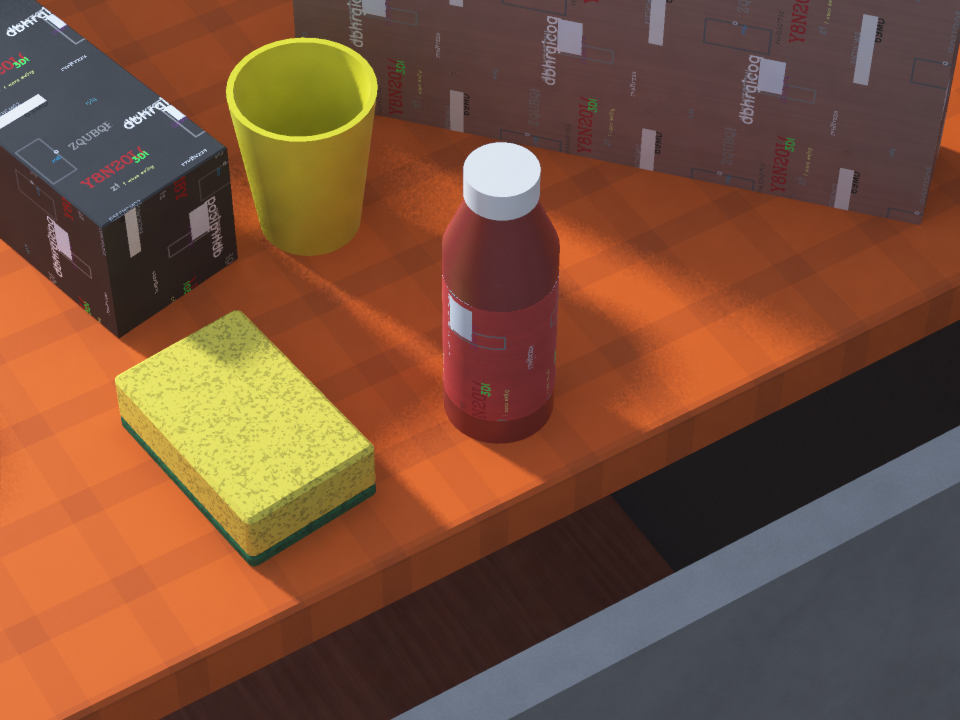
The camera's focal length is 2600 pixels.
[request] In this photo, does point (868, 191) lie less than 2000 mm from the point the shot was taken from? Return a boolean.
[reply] true
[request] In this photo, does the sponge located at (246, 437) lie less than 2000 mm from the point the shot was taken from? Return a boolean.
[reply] true
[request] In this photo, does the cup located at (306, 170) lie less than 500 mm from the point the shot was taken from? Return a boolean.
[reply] false
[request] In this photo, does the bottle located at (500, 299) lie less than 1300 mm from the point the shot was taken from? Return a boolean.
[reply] true
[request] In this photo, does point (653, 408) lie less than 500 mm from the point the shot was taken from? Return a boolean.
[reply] false
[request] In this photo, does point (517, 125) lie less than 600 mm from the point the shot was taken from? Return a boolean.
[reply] false
